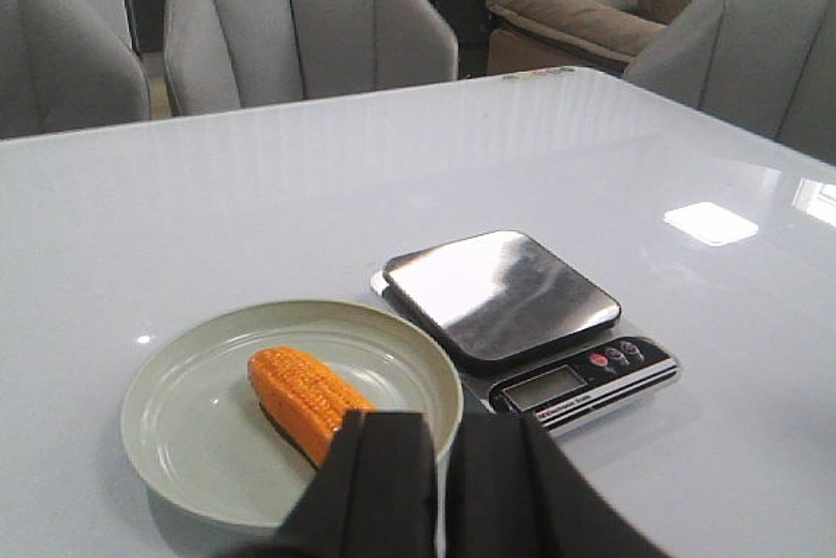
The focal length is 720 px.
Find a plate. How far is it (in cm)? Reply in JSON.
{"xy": [202, 444], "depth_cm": 42.1}
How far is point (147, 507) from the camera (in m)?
0.392
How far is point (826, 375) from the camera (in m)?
0.534
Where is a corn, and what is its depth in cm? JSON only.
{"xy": [306, 400], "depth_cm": 40.7}
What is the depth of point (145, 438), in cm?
41.0
